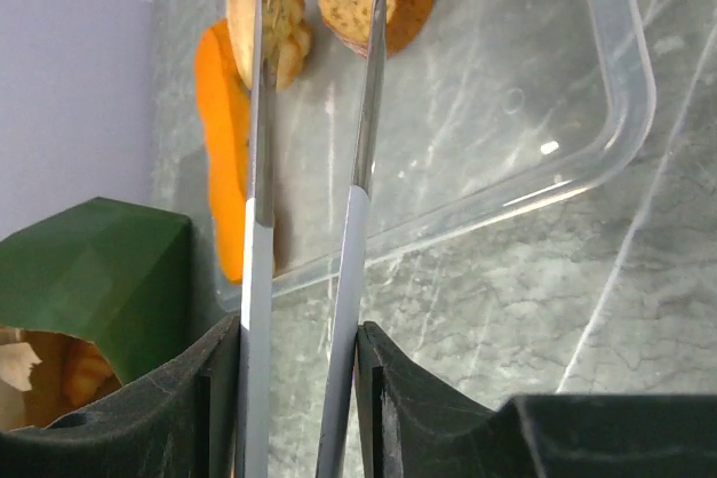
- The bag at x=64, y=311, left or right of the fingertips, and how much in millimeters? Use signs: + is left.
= 187
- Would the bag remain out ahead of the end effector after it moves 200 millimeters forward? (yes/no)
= no
